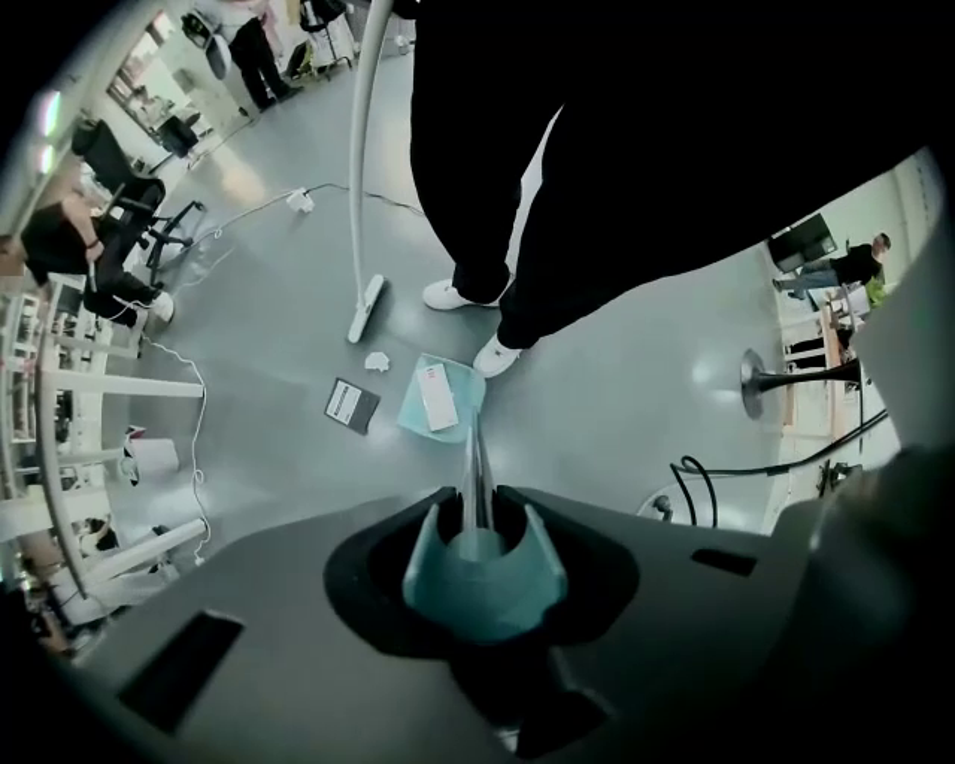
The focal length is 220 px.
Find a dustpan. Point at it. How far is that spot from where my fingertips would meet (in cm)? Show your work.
Where the fingertips would meet: at (494, 483), depth ≈ 11.0 cm
Dustpan: at (409, 418), depth ≈ 70.7 cm
Ahead = object depth - fingertip depth = 70.7 - 11.0 = 59.7 cm
Right of the fingertips ≈ -23.3 cm
Down from the fingertips ≈ 7.1 cm
Total distance = √(ahead² + right² + down²) = √(59.7² + (-23.3)² + 7.1²) = 64.5 cm
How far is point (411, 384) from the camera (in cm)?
72.1
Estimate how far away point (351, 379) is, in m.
0.716
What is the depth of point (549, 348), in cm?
77.6
